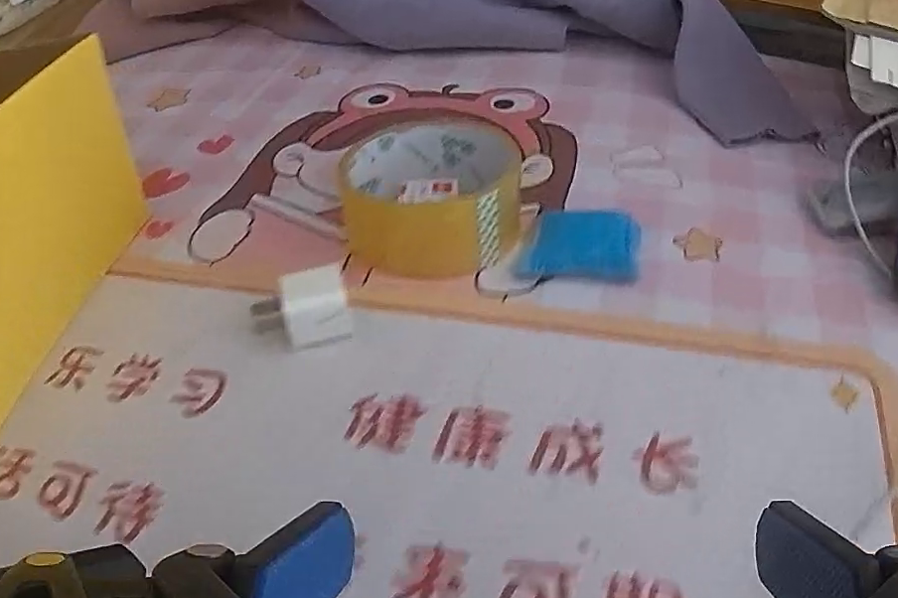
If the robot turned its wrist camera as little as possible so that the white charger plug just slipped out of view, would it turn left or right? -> right
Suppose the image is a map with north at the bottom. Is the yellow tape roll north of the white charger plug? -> no
